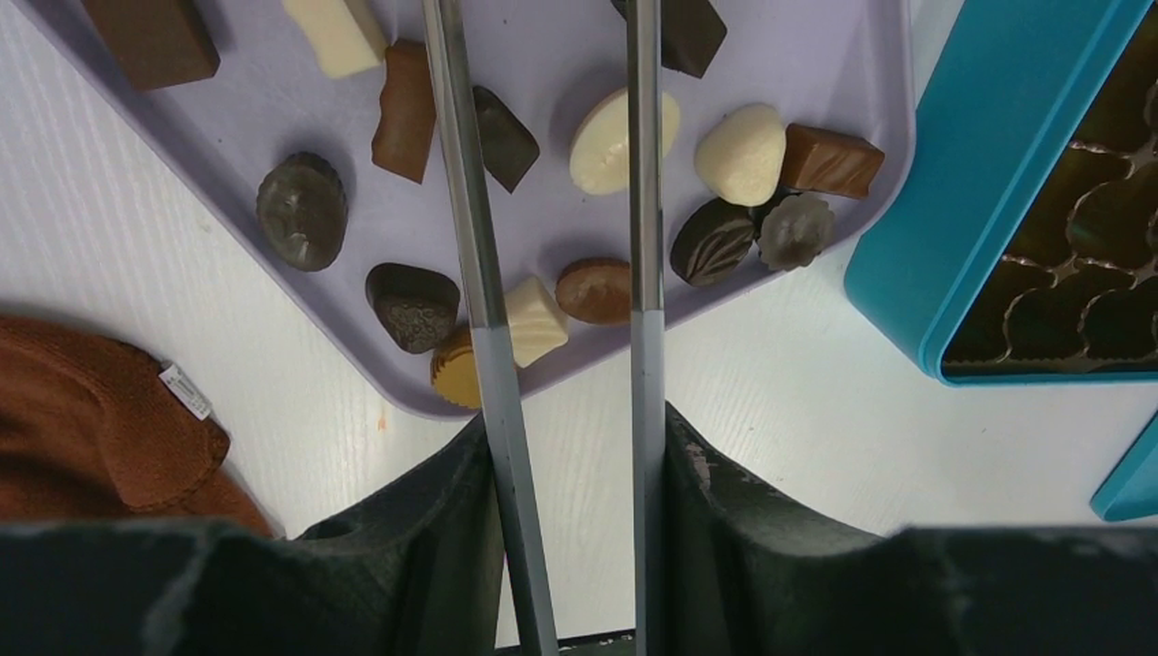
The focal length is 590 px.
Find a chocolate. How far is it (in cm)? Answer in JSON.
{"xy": [299, 192], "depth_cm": 16.9}
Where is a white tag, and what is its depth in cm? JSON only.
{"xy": [175, 379], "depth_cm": 21.5}
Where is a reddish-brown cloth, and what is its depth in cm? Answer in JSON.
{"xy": [109, 457], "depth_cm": 20.7}
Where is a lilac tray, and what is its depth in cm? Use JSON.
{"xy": [814, 53], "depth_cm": 19.6}
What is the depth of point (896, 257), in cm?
23.1
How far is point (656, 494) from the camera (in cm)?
9.0
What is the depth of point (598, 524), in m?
0.326
